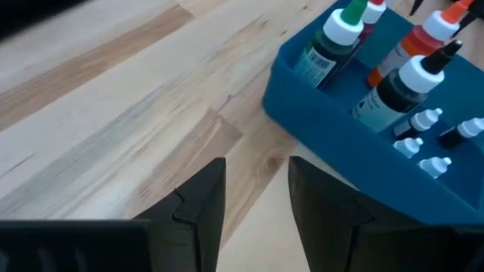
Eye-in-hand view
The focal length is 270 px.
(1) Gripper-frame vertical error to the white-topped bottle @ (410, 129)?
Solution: 4.7 cm down.
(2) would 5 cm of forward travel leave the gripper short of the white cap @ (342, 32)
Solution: Yes.
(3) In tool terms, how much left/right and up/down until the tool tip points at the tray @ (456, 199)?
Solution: 15.3 cm right / 6.6 cm down.
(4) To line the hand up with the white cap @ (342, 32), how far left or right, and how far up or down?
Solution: 7.5 cm right / 4.9 cm up.
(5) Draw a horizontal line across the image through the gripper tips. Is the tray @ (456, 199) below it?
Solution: Yes.
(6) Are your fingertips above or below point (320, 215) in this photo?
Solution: Above.
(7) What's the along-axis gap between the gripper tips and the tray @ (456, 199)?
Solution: 7.2 cm.
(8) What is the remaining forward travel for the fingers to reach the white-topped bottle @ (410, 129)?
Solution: 16.8 cm.
